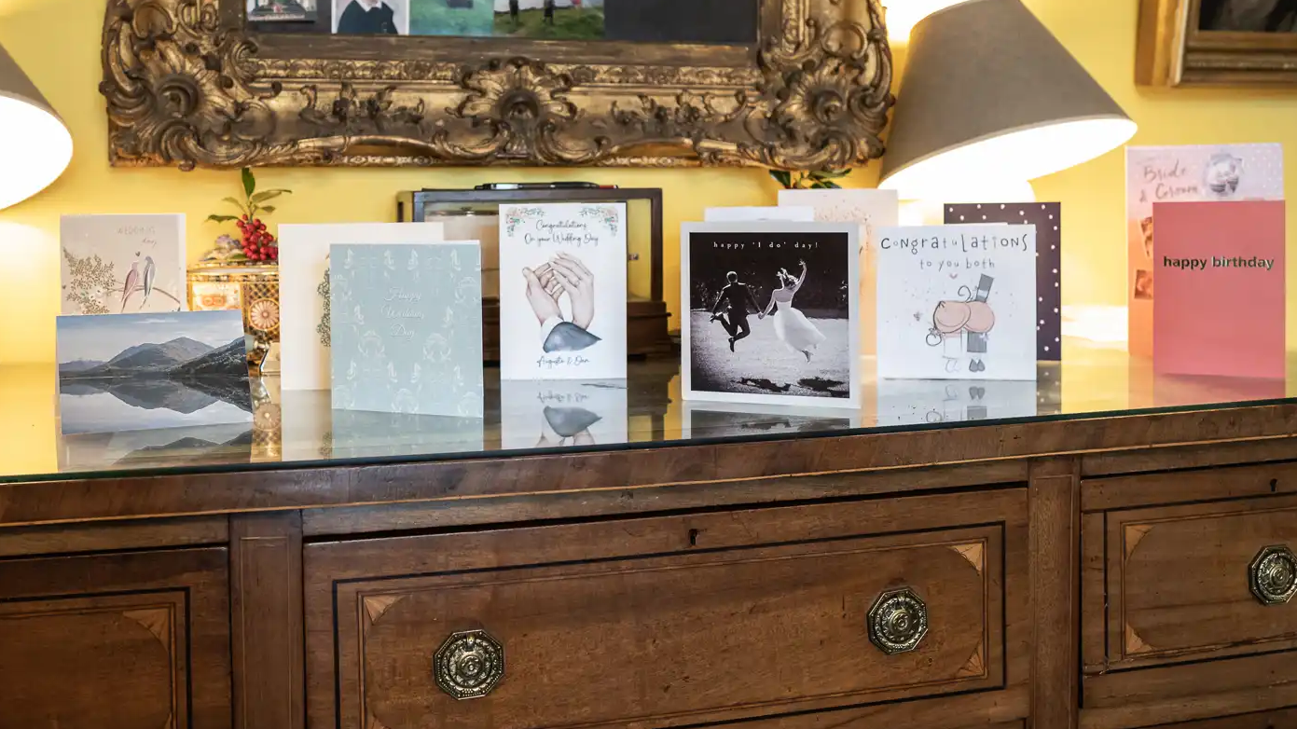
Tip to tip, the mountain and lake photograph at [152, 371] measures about 0.5 feet.
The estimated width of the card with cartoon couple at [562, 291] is 0.4 feet.
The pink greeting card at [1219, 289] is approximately 0.4 feet in width.
